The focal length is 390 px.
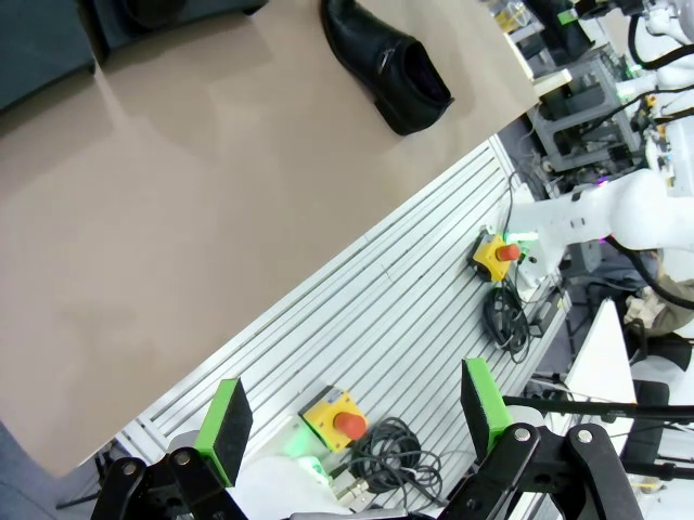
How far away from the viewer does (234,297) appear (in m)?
0.434

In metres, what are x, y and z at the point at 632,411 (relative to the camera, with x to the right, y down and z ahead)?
(0.432, 0.222, 0.468)

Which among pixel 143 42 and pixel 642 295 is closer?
pixel 143 42

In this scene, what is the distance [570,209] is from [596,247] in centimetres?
144.5

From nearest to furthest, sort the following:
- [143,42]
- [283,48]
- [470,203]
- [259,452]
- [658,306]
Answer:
[143,42] < [283,48] < [259,452] < [470,203] < [658,306]

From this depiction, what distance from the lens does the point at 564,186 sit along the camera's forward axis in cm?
260.1

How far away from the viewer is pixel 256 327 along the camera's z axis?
1.917 ft

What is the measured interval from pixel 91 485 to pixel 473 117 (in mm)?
1521

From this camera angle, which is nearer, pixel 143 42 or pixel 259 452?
pixel 143 42

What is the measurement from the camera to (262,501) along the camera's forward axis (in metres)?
0.465

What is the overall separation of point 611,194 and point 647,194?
10.6 centimetres

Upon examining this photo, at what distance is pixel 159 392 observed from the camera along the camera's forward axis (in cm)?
37.7

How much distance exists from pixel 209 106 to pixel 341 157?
0.626 feet

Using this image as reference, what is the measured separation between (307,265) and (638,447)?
5.402 ft

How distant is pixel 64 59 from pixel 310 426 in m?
0.614

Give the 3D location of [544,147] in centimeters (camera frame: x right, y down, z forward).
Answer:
(132.0, -81.8, 239.2)

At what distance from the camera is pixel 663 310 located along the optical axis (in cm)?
201.0

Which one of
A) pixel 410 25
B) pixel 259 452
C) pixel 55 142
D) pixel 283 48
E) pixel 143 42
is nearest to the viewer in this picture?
pixel 55 142

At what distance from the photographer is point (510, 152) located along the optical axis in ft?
7.443

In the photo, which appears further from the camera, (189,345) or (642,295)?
(642,295)

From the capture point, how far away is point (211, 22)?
0.435 metres

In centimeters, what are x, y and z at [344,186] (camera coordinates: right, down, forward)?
(-1.0, -10.9, 52.7)

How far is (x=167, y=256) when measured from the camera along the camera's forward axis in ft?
1.299
